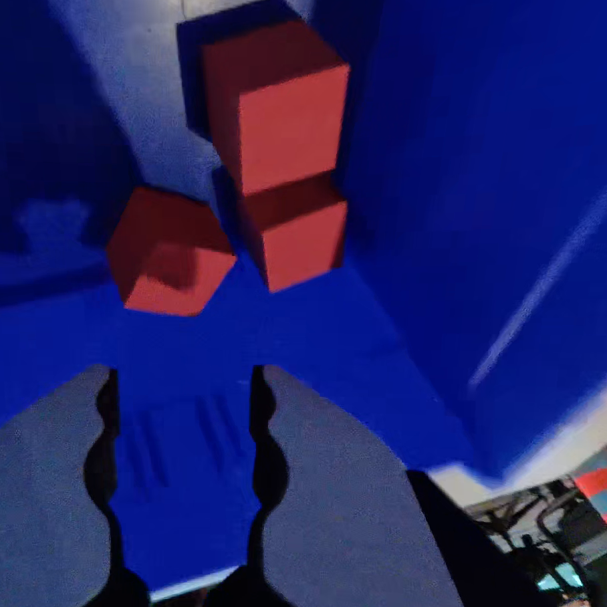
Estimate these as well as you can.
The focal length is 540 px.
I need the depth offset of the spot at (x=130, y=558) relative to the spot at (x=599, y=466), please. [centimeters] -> About -164.4 centimeters.
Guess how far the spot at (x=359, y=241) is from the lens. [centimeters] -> About 18.9 centimeters.
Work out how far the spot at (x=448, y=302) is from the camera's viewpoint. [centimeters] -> About 16.1 centimeters.
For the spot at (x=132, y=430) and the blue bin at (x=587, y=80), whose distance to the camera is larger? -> The spot at (x=132, y=430).
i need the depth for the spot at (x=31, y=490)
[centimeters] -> About 7.6 centimeters.
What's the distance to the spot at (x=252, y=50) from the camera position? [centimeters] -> About 13.8 centimeters.
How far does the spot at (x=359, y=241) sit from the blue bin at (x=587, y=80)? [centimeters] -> About 8.1 centimeters.
